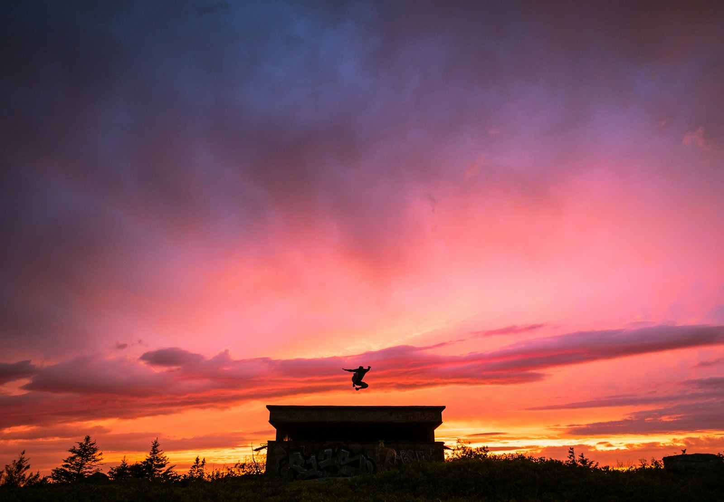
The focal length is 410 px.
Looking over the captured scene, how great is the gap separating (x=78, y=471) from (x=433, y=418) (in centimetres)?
5683

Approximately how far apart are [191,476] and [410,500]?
16804 millimetres

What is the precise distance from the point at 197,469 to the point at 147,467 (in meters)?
31.9

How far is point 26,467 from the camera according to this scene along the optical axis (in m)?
70.7

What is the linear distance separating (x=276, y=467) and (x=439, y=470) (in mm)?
11985

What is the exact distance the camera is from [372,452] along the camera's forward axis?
1150 inches

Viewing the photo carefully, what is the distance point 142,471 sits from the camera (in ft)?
180

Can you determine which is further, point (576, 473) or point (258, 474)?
point (258, 474)

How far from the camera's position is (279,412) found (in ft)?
99.2

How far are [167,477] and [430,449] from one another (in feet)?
60.4

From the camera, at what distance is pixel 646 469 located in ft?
82.2

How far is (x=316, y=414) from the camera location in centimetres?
3009

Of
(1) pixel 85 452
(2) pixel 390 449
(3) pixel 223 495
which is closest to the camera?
(3) pixel 223 495

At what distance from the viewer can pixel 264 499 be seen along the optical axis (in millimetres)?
21703

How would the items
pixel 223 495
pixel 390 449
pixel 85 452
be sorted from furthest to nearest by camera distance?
1. pixel 85 452
2. pixel 390 449
3. pixel 223 495

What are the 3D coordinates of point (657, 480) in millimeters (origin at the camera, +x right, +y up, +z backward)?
(15790, -12245, -22047)

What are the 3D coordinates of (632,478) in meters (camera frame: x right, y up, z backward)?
(14.47, -12.18, -22.06)

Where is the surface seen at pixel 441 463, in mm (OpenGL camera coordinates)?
(4988, -13357, -25891)

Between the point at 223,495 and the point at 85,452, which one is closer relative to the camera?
the point at 223,495

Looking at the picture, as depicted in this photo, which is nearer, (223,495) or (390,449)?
(223,495)

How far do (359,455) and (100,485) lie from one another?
15.8 m

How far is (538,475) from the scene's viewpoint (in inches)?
890

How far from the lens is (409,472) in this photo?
2417 centimetres
